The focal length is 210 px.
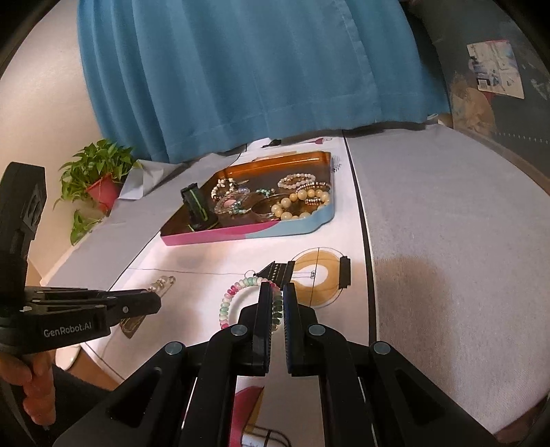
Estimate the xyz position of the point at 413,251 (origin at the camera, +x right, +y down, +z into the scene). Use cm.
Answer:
(11.7, 1.5, 15.2)

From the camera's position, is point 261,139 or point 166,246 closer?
point 166,246

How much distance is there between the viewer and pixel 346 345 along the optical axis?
0.211 feet

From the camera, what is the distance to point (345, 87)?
16.22 inches

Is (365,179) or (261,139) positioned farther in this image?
(261,139)

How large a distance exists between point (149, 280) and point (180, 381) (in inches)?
8.31

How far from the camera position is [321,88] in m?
0.449

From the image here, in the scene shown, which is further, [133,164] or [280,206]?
[133,164]

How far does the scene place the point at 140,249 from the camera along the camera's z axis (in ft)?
0.989

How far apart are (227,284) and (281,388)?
10.6 centimetres

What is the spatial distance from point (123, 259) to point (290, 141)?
545 mm

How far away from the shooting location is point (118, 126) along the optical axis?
0.627m

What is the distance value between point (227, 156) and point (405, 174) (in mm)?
566

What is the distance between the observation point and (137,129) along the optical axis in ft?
2.166

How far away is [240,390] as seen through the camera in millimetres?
102

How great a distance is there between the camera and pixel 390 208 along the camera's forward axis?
0.207 metres

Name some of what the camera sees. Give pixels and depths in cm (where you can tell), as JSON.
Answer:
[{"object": "potted plant", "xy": [99, 175]}, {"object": "blue curtain", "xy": [240, 68], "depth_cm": 50.7}]

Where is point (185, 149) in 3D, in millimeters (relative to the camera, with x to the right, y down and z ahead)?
(-339, -315, 704)
